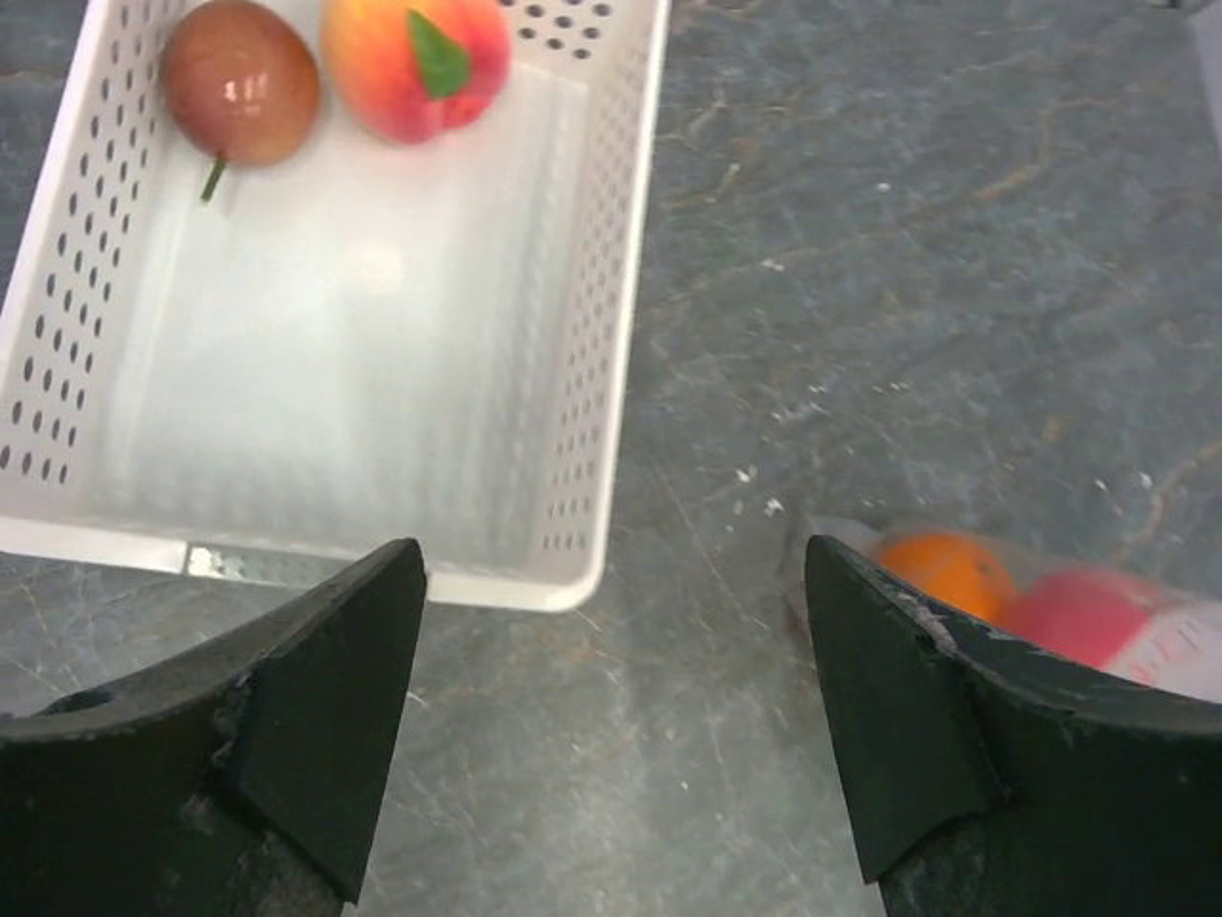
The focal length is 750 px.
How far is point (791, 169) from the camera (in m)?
0.45
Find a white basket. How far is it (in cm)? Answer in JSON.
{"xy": [363, 352], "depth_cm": 34.7}
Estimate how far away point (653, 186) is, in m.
0.42
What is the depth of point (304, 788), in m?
0.09
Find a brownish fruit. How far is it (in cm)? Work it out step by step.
Position in the image: (239, 75)
Endpoints: (173, 114), (313, 60)
Apparent size = sqrt((313 - 173)^2 + (114 - 60)^2) = 150 px
Physical size ≈ 6.1 cm
Distance from the camera = focal length * physical size / apparent size = 750 * 6.1 / 150 = 30.5 cm
